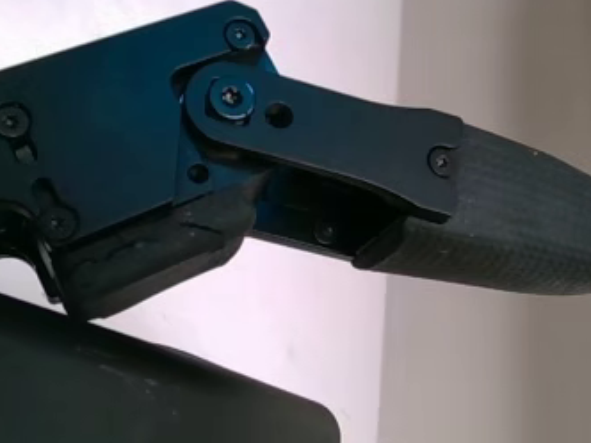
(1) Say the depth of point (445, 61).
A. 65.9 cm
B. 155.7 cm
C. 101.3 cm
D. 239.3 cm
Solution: C
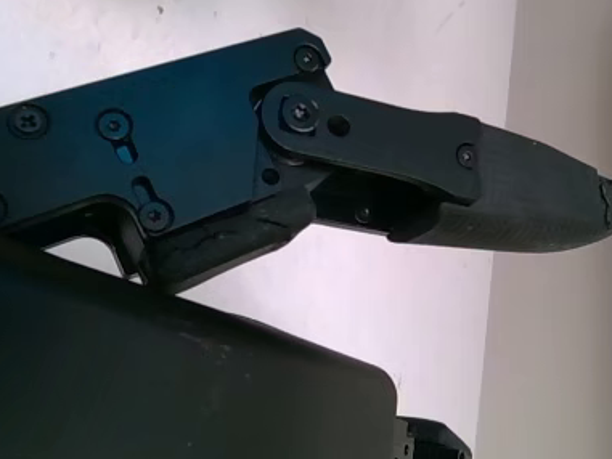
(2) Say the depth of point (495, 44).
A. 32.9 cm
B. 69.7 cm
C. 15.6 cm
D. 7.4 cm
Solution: B
